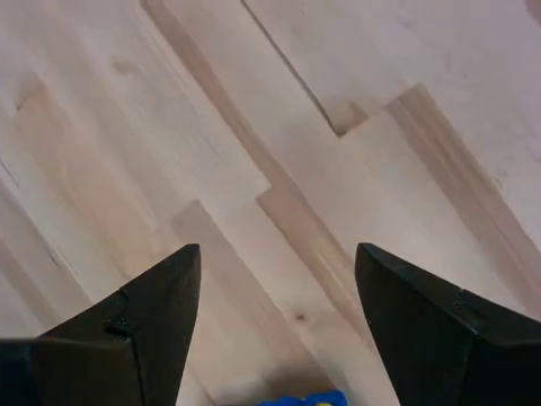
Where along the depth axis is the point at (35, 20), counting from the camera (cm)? Around 22.0 cm.
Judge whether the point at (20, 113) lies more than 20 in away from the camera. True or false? false
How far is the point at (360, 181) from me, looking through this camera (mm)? About 186 mm.
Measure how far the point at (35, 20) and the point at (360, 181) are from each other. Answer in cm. ~21.9 cm
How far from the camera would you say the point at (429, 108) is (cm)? The depth is 16.8 cm.
